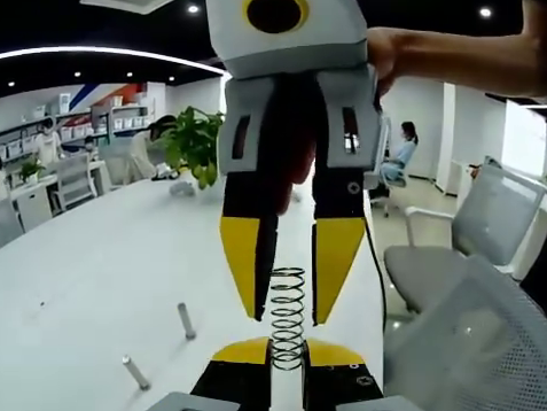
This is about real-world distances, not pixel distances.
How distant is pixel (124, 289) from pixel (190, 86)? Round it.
287 inches
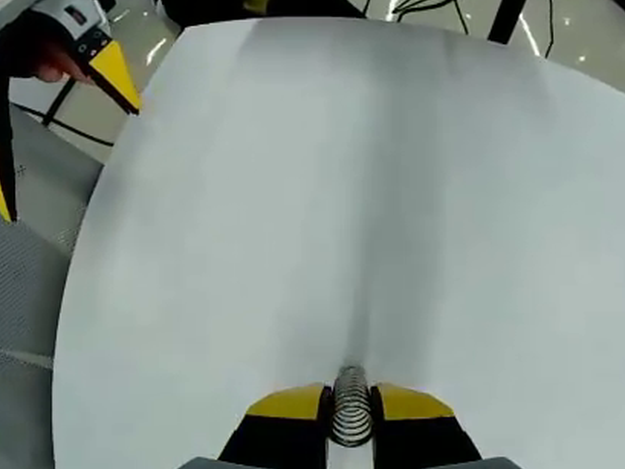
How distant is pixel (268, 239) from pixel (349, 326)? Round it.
3 inches
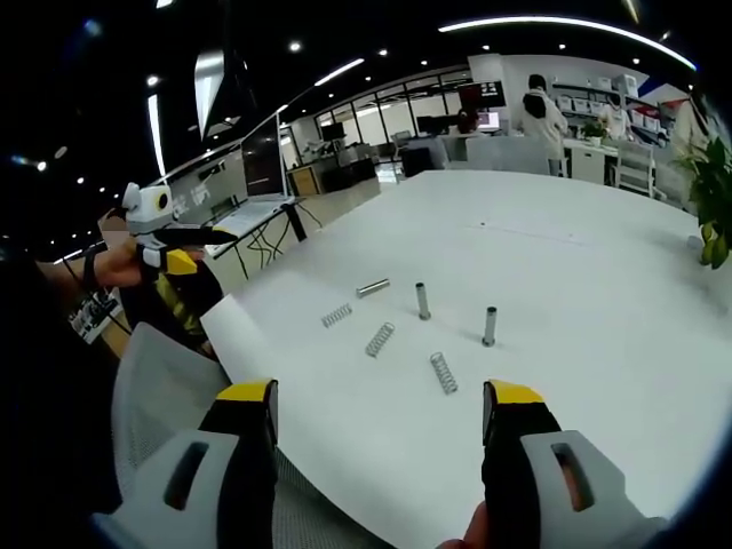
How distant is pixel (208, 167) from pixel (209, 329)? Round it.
234 inches
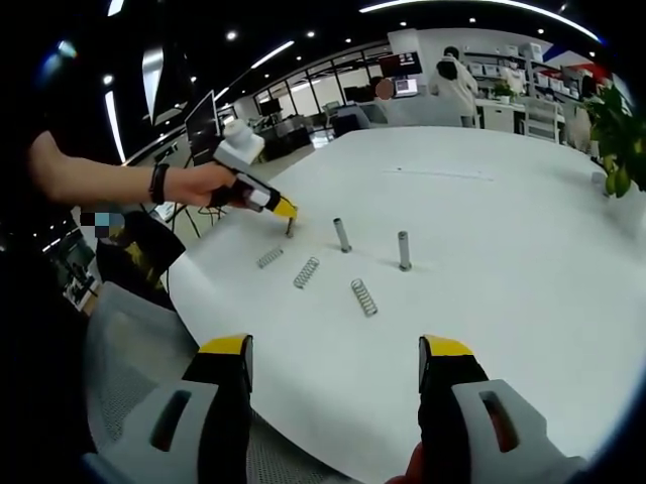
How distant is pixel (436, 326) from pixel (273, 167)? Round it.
169 inches
